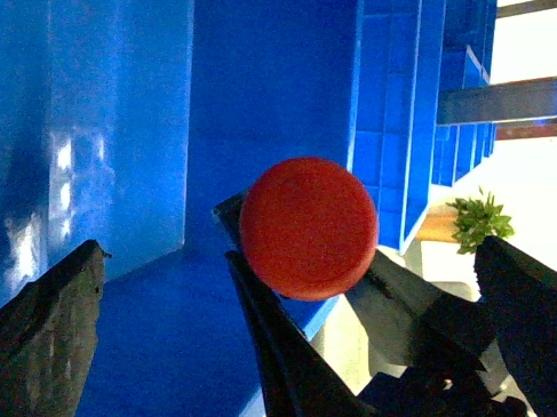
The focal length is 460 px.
For a two-finger grasp, how wide is the red button (centimeters)? -> roughly 3.4 centimeters
So how far away from us is the red button in this picture (centimeters)? -> roughly 11.3 centimeters
